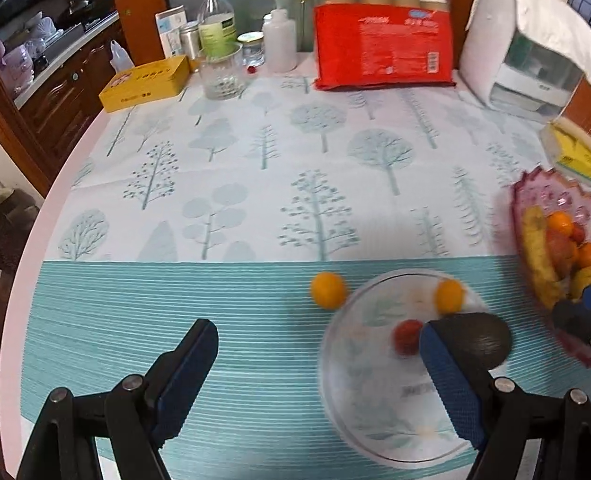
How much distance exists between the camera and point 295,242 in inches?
12.25

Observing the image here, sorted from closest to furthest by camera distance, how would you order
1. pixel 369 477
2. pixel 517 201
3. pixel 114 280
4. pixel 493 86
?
pixel 369 477 < pixel 517 201 < pixel 114 280 < pixel 493 86

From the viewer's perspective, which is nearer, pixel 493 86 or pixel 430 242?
pixel 430 242

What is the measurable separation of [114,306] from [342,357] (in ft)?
0.827

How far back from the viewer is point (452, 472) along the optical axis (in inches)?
7.05

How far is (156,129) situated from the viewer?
427 millimetres

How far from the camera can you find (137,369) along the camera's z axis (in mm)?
243

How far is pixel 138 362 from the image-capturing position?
0.809ft

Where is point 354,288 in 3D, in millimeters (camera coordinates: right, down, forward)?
(59, 48, 282)

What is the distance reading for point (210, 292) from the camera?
0.934 feet

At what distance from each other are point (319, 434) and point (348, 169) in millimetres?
304

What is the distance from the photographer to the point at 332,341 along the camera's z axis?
0.257m

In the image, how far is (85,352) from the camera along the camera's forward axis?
24.8 centimetres

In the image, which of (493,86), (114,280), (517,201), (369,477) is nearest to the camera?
(369,477)

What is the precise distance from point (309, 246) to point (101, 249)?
10.39 inches

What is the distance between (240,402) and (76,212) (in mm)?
359

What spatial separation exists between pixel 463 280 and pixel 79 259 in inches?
18.63

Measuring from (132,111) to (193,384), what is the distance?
0.564m

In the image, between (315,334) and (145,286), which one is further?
(145,286)

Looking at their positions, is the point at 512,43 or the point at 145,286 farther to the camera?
the point at 512,43

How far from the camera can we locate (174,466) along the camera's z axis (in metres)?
0.195

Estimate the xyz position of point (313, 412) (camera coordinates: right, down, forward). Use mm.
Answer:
(14, 152, 224)

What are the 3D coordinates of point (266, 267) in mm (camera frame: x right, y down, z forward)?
(-30, 28, 297)
